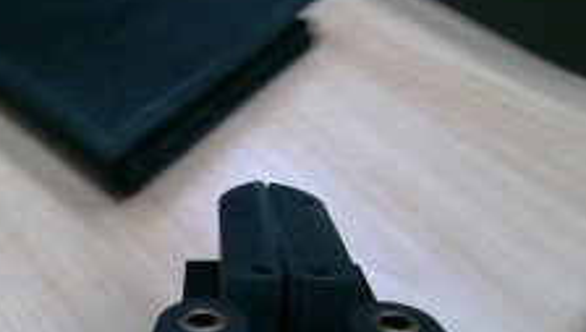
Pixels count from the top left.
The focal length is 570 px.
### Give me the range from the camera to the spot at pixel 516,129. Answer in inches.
The spot at pixel 516,129 sits about 7.0 inches away.

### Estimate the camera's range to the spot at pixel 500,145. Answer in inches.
It's about 6.8 inches away.

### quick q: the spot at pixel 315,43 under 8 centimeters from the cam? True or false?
false

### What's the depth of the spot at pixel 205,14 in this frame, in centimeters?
17.7 centimeters or so.

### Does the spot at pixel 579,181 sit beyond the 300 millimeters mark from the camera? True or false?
false

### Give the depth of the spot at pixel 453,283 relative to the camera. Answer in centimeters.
I'd estimate 14.2 centimeters.

